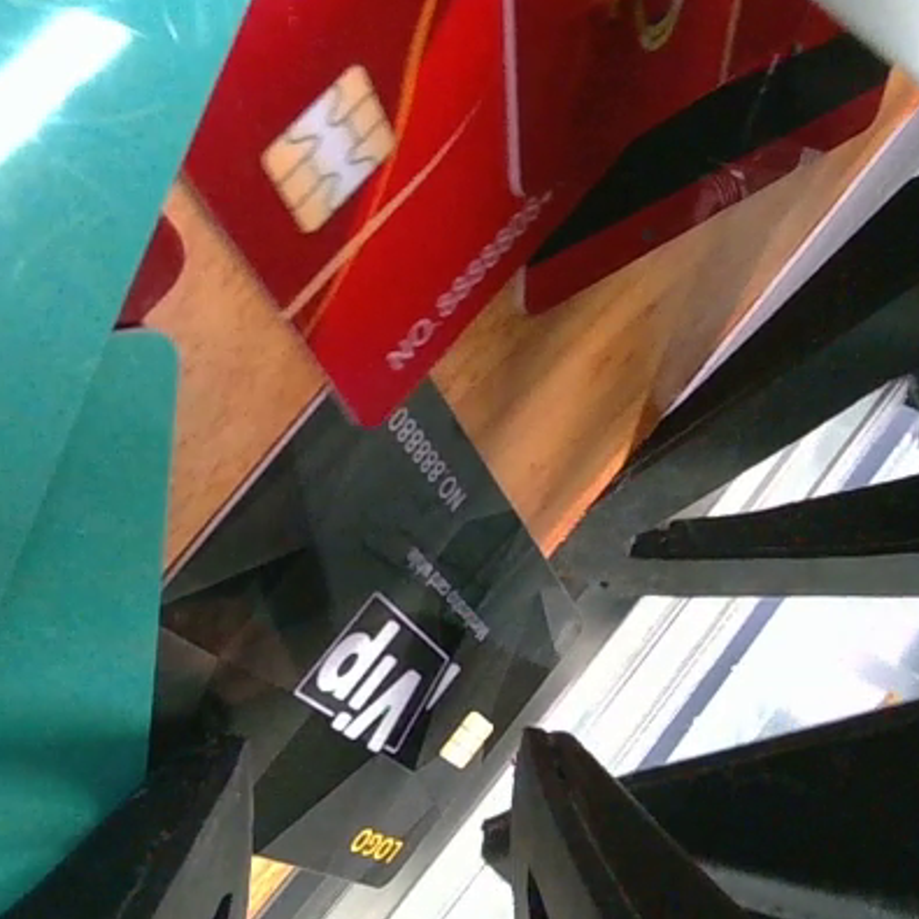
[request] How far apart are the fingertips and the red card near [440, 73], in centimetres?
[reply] 6.9 centimetres in a straight line.
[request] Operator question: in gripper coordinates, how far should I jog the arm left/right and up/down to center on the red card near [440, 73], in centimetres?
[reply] Move the gripper 0.5 centimetres to the right and 6.8 centimetres up.
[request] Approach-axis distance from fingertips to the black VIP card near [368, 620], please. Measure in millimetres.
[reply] 16 millimetres in the pointing direction.
